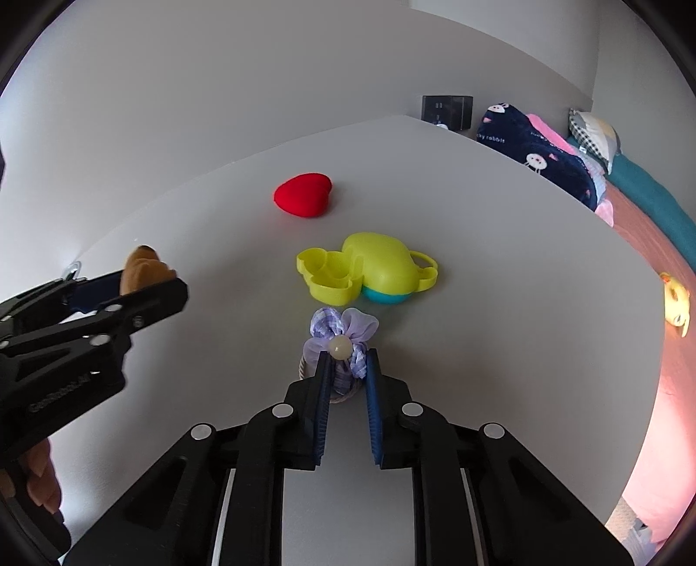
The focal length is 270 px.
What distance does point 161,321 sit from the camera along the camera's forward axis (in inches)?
5.90

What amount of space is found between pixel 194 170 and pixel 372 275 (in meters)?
0.29

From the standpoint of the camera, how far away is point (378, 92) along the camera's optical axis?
1.110 ft

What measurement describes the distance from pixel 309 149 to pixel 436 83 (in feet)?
1.06

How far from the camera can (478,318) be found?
0.468 feet

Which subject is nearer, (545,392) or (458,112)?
(545,392)

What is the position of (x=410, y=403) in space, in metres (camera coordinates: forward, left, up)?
(0.080, -0.020, -0.036)

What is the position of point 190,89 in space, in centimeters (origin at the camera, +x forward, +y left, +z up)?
(19.7, 17.9, 23.3)

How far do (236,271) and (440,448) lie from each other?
16.3cm

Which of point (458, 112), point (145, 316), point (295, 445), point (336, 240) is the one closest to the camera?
point (295, 445)

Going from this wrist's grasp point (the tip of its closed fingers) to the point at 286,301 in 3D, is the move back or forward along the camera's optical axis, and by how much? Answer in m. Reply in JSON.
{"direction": "forward", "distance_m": 0.027}

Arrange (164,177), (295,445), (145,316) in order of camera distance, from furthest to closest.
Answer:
(164,177) → (145,316) → (295,445)

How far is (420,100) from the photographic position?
1.279 ft

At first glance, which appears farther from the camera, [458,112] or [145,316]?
[458,112]

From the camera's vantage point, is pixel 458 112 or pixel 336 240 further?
pixel 458 112

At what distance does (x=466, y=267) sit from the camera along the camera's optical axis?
0.17m

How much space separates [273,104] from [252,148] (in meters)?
0.07

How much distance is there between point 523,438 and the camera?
9.8cm

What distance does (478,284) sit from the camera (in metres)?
0.16

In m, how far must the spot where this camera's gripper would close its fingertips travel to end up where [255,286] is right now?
0.08

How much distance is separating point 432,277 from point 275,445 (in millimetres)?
113

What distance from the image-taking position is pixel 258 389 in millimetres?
124

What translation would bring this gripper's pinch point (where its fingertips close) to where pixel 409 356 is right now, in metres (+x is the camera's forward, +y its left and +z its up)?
(0.003, -0.031, 0.005)

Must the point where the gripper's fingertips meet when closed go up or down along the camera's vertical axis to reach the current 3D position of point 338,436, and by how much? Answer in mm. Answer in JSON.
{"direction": "down", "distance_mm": 28}

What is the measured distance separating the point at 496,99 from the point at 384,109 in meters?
0.41

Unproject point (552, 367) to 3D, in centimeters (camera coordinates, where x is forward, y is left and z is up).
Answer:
(11.8, -12.0, -4.3)

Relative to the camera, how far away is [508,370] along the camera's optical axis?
0.399 ft
